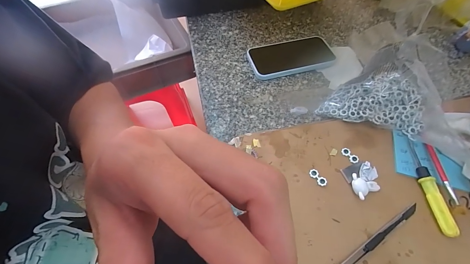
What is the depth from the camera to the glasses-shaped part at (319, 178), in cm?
31.2
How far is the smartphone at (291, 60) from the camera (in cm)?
44.3
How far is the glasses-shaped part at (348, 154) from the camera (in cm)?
33.2
